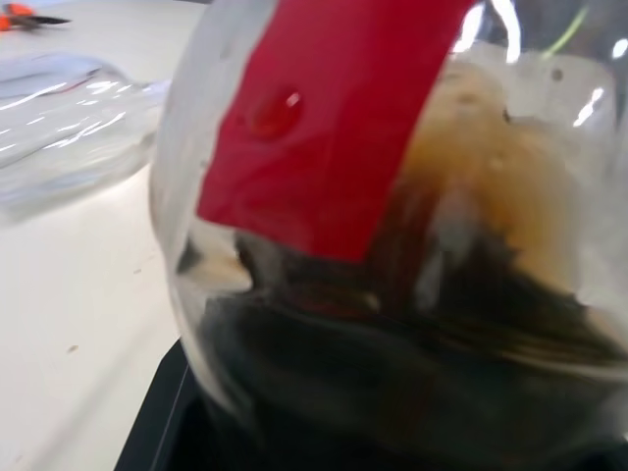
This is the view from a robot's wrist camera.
Report the depth value at pixel (169, 411). Answer: 0.062 meters
What depth does the camera see pixel (72, 171) at? Answer: 0.225 meters
In this image, which is closer: pixel (19, 32) or pixel (66, 206)? Answer: pixel (66, 206)
Taking depth into account, what's the distance between pixel (19, 32) and pixel (72, 171)? Answer: 0.343 meters
